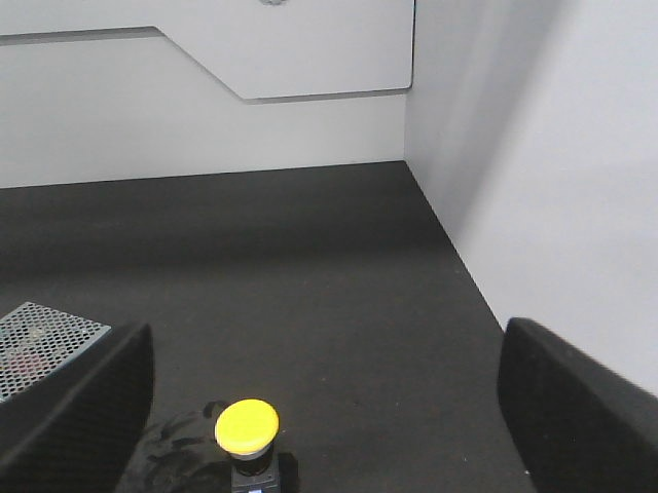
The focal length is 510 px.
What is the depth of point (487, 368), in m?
0.443
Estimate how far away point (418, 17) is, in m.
0.709
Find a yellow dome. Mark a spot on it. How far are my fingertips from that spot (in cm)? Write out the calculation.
Where the fingertips would meet: pixel (328, 356), depth ≈ 12.0 cm
Yellow dome: pixel (248, 425), depth ≈ 31.2 cm
Ahead = object depth − fingertip depth = 31.2 − 12.0 = 19.2 cm
Right of the fingertips ≈ -4.9 cm
Down from the fingertips ≈ 9.0 cm
Distance = √(ahead² + right² + down²) = √(19.2² + (-4.9)² + 9.0²) = 21.8 cm
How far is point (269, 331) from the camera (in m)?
0.501
